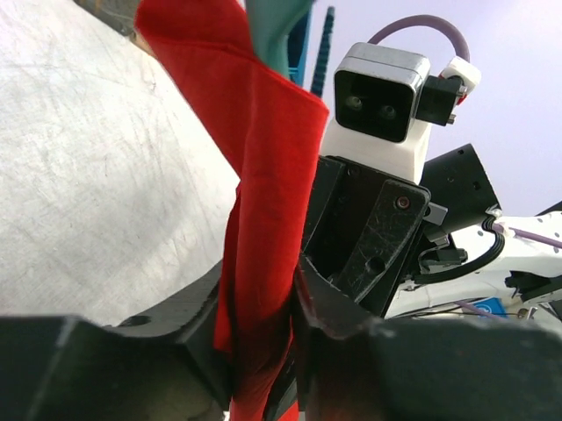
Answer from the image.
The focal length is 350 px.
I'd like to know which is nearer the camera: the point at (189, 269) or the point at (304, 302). The point at (304, 302).
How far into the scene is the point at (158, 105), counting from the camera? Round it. 46cm.
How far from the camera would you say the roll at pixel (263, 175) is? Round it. 8cm.
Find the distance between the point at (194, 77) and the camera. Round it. 8cm.
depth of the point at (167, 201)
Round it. 41cm.
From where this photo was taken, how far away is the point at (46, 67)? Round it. 32cm.
